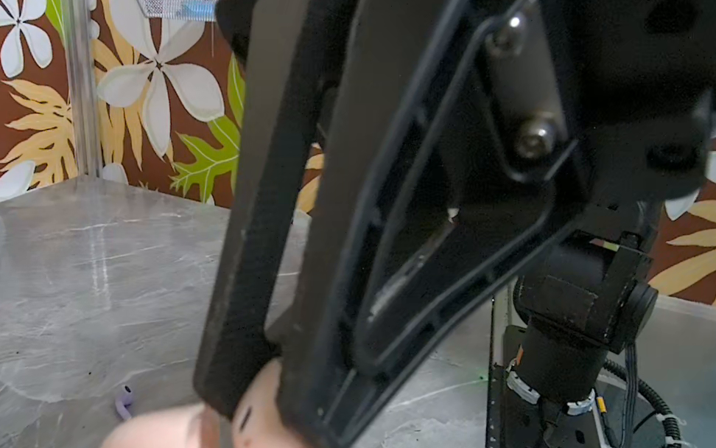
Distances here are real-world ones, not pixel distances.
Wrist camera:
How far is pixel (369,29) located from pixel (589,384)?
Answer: Best guess: 41.5 centimeters.
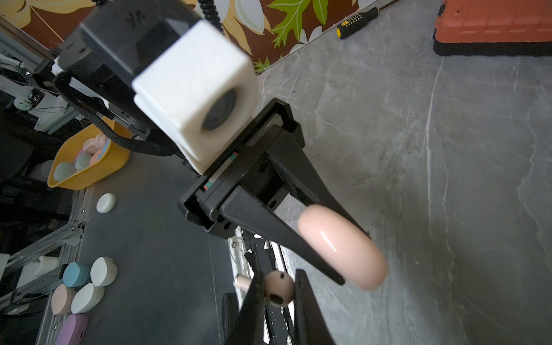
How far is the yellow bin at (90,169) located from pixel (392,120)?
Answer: Best guess: 73.2 centimeters.
